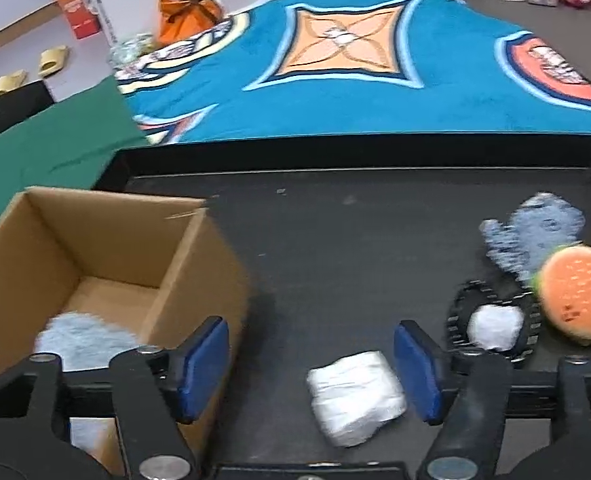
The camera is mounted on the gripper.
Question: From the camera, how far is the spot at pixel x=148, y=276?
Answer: That's 12.3 inches.

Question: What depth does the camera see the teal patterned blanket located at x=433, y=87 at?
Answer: 16.3 inches or so.

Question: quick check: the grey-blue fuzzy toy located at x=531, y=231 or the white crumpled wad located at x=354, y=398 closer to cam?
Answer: That's the white crumpled wad.

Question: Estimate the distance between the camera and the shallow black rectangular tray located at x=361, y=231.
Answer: Approximately 12.8 inches.

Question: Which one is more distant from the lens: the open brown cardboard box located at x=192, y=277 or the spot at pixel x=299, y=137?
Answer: The spot at pixel x=299, y=137, it's more distant.

